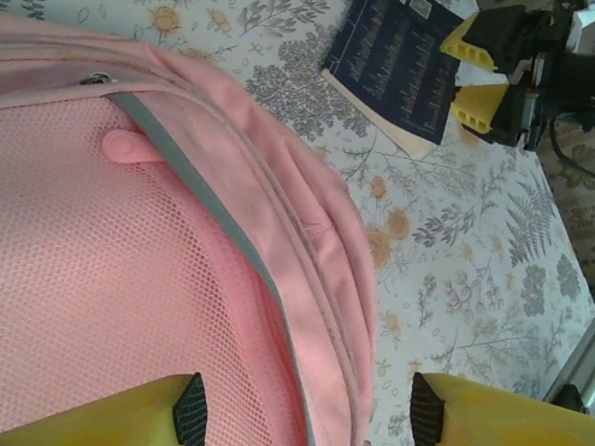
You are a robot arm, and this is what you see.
Q1. Would it be false to say the grey trim strip at (129, 103) is to the right of the navy book at (386, 63) from the camera's view?
A1. yes

Q2. If something were placed exactly halfway between the navy book at (386, 63) and the grey trim strip at (129, 103), would it appear to the right of the navy book at (386, 63)?
A2. no

Q3. First claim: the grey trim strip at (129, 103) is nearer the camera than the navy book at (386, 63). Second claim: the navy book at (386, 63) is nearer the camera than the grey trim strip at (129, 103). Which is true, the second claim or the first claim?
A3. the first claim

